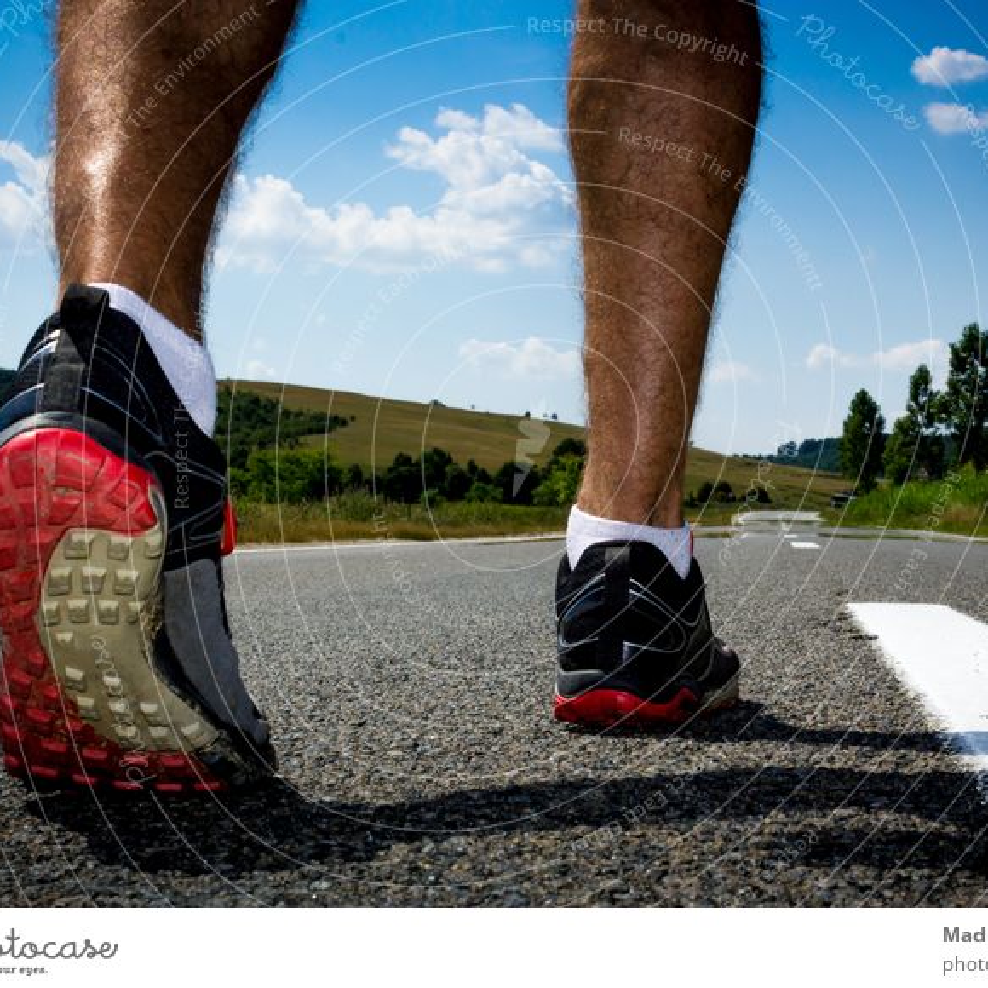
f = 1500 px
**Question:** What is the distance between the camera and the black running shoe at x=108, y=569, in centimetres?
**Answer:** 70.3 cm

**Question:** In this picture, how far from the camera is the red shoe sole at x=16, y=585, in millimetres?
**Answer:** 706 mm

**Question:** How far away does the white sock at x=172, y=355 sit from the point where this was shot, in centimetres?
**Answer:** 77.2 cm

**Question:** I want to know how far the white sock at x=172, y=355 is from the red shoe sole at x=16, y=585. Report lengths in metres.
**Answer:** 0.144 m

